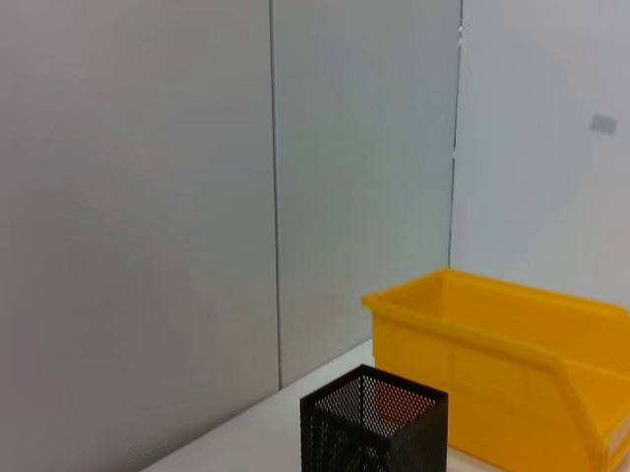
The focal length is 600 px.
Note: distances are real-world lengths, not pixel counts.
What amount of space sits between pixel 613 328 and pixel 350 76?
0.373 meters

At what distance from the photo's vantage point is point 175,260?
0.520 meters

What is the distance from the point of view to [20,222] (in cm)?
41.5

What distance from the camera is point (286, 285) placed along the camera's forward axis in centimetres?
63.9

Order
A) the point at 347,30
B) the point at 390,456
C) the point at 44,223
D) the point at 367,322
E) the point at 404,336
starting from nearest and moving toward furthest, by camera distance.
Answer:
the point at 390,456, the point at 44,223, the point at 404,336, the point at 347,30, the point at 367,322

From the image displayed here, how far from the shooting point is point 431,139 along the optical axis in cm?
84.8

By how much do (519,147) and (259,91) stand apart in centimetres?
45.1

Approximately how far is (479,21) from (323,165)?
0.375 metres

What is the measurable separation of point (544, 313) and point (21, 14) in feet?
1.635

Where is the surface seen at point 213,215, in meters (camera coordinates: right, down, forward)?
(-0.087, -0.021, 0.546)

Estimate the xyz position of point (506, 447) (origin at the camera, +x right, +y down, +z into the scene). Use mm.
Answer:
(160, 170, 490)

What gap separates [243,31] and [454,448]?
41.8cm

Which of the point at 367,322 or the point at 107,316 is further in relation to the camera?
the point at 367,322

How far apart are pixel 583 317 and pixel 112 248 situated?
1.362ft

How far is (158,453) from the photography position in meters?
0.534

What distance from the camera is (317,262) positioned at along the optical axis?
0.675 metres

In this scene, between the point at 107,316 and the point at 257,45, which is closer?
the point at 107,316

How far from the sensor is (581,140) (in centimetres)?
81.1

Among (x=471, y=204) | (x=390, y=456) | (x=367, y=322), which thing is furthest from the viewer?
(x=471, y=204)

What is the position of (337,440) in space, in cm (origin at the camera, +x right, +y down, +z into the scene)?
(1.8, 12.7, 38.0)

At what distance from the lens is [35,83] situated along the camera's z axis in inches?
16.10

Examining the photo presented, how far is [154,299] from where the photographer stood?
1.668ft

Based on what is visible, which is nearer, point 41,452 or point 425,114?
point 41,452
